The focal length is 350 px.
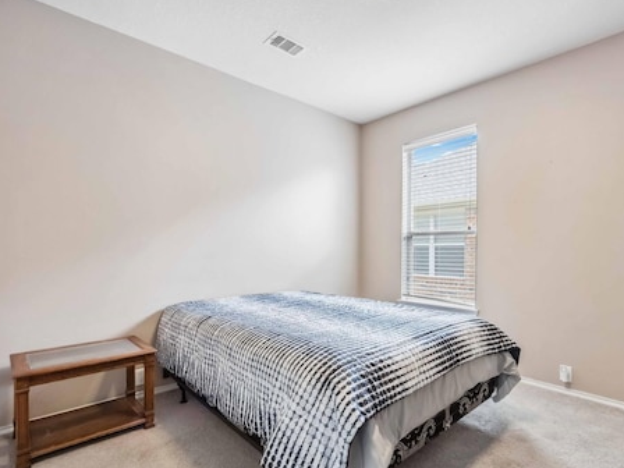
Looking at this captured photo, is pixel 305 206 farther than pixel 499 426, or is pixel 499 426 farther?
pixel 305 206

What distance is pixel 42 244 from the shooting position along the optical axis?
94.0 inches

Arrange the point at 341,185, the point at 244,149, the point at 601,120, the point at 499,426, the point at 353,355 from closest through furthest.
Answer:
the point at 353,355
the point at 499,426
the point at 601,120
the point at 244,149
the point at 341,185

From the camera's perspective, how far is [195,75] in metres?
3.08

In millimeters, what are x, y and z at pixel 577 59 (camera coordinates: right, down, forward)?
(2019, -1316, 2536)

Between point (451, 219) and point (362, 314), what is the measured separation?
65.4 inches

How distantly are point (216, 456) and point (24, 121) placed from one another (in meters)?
2.31

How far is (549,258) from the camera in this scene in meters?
2.61

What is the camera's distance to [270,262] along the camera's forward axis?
3.52m

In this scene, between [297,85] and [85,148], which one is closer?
[85,148]

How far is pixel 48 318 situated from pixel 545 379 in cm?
363

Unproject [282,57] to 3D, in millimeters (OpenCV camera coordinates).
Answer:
(-215, -1413, 2951)

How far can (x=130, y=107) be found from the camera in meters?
2.77

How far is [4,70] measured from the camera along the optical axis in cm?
234

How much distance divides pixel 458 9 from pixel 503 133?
1.15m

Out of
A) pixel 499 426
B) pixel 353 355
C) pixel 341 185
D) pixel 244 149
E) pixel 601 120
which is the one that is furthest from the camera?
pixel 341 185

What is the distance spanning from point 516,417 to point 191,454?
200 centimetres

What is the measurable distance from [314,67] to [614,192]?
2.51m

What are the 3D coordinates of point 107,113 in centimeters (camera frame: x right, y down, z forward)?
(-141, -84, 267)

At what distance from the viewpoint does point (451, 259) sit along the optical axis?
132 inches

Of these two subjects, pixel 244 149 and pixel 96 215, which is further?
pixel 244 149

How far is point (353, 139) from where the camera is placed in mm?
4292

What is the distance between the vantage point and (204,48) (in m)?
2.87
